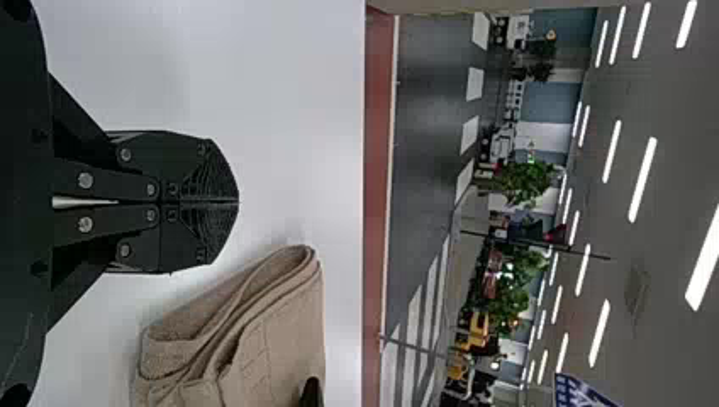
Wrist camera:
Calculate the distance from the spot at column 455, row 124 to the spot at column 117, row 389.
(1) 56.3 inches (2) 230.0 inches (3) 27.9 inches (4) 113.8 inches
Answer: (2)
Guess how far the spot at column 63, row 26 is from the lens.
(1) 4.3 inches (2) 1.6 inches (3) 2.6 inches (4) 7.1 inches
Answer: (4)
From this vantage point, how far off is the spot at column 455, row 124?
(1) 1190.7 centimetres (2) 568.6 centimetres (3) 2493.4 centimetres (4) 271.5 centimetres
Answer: (2)
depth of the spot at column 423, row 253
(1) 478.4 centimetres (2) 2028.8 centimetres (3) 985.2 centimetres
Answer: (1)
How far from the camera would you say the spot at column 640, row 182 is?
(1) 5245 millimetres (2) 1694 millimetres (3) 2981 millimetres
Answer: (1)
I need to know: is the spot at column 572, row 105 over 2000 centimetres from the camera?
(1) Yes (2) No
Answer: (2)
